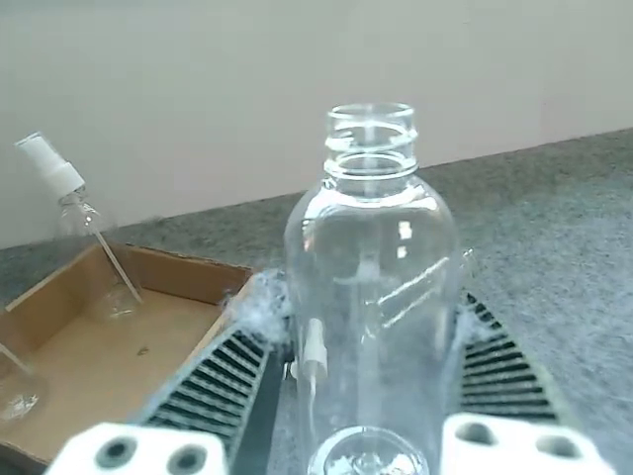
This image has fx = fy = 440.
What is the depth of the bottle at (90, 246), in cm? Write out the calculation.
Actual span ~ 14.4 cm
Edges: (34, 134), (124, 314)
Apparent span = sqrt((124 - 34)**2 + (314 - 134)**2) = 201 px
Depth = focal length * actual span / apparent span = 440 * 14.4 / 201 = 31.5 cm
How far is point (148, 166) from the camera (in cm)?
44.1
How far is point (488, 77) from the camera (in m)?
0.49
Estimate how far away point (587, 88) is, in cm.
53.1
